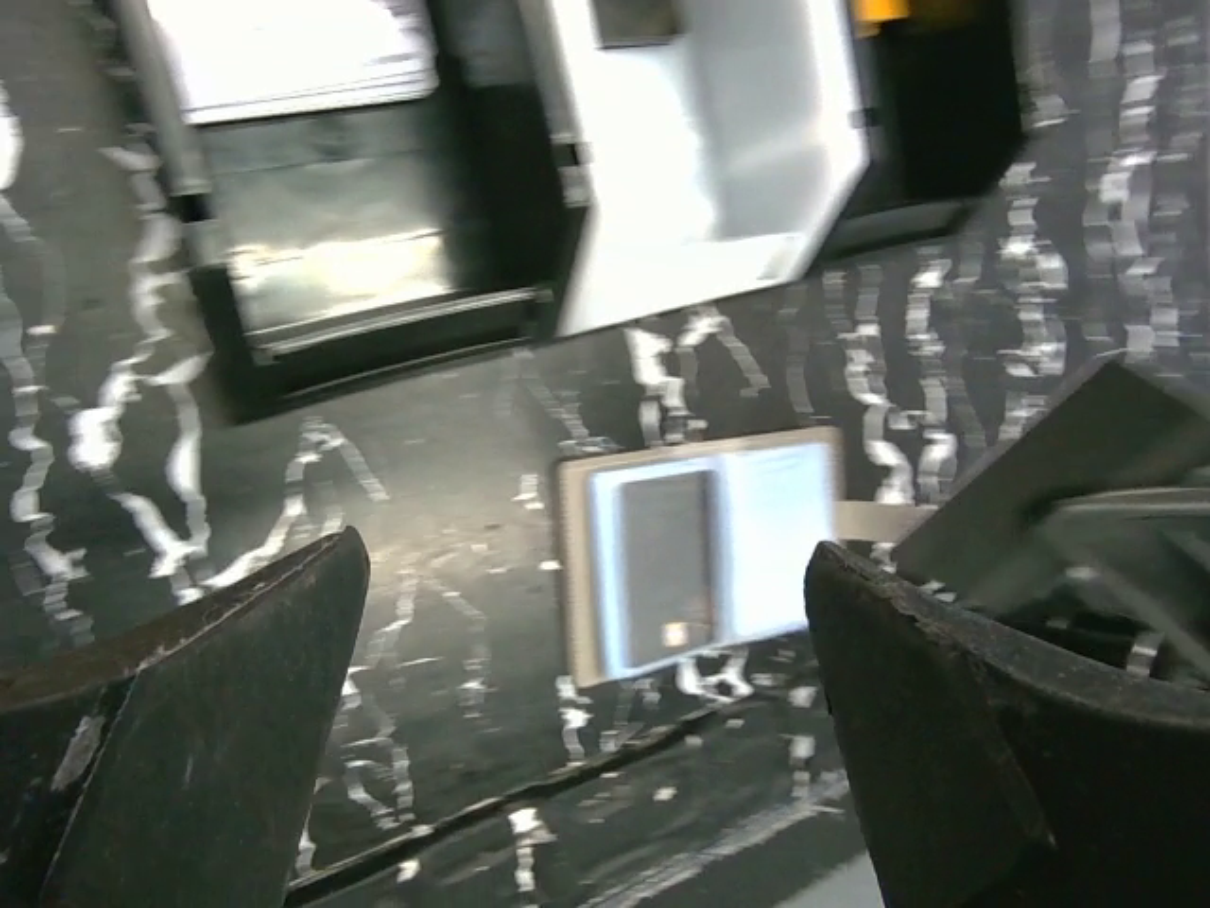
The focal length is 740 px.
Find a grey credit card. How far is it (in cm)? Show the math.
Position in the image: (666, 585)
Edge pixels: (666, 478), (669, 657)
Apparent span = √((669 − 666)² + (657 − 478)²) = 179 px
Real span ≈ 8.4 cm
Distance from the camera = focal length × real span ÷ apparent span = 740 × 8.4 ÷ 179 = 34.7 cm
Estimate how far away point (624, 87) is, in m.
0.321
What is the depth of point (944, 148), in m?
0.376
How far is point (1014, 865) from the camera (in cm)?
7.5
